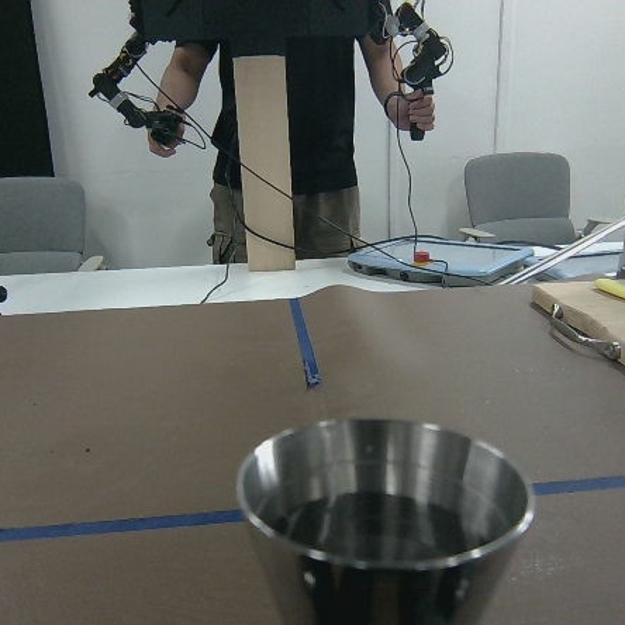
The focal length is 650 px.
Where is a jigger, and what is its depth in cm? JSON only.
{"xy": [355, 486], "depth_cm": 22.7}
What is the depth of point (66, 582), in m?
0.281
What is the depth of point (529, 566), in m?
0.281
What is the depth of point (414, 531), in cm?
21.6
